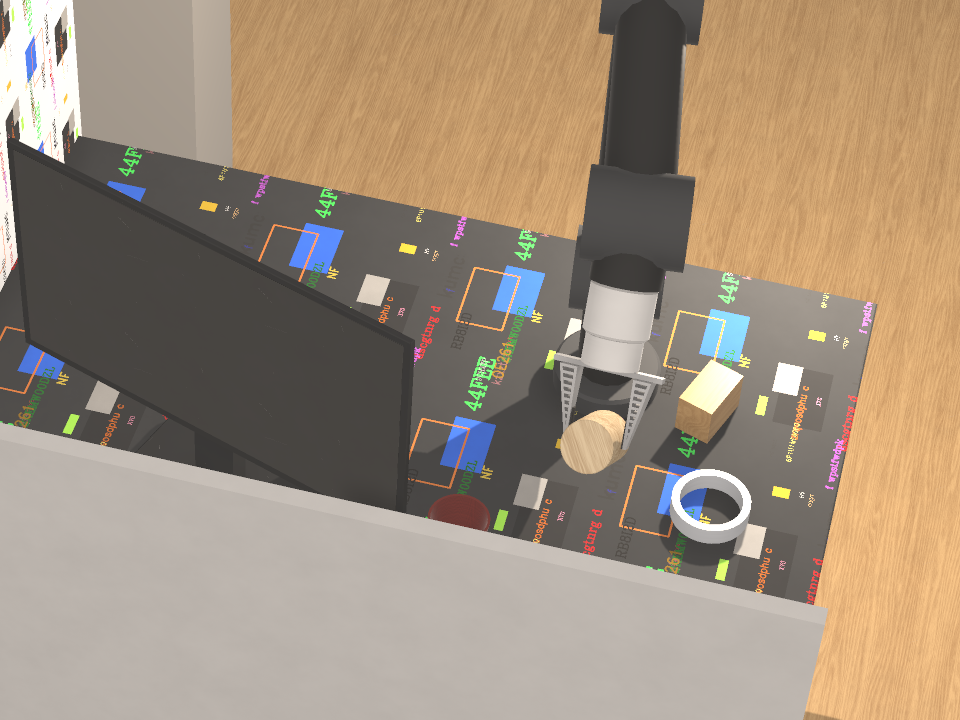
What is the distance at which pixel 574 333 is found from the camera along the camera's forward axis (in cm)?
361.1

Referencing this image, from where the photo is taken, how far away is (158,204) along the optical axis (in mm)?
3774

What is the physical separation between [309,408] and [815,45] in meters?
2.077

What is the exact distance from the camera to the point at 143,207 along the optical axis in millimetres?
3155

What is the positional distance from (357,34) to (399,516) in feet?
7.759

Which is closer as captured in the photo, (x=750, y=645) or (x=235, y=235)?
(x=750, y=645)

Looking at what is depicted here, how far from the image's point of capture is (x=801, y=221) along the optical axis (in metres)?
4.755

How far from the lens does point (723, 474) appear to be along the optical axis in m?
3.483

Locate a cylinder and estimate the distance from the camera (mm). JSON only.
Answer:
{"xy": [593, 442], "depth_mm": 3034}

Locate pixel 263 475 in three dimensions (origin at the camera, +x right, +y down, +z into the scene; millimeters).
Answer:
(-258, 138, 3463)

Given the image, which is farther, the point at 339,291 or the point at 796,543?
the point at 339,291

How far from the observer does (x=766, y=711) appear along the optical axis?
281.1 centimetres

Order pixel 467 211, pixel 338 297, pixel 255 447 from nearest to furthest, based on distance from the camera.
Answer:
pixel 255 447 → pixel 338 297 → pixel 467 211

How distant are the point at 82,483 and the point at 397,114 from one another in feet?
7.040

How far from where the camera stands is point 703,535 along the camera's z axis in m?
3.432

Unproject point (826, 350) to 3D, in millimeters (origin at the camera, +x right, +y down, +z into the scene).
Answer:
(437, -12, 3661)

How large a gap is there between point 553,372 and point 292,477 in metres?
0.422

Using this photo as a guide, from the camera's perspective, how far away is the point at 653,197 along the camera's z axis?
297.6 centimetres
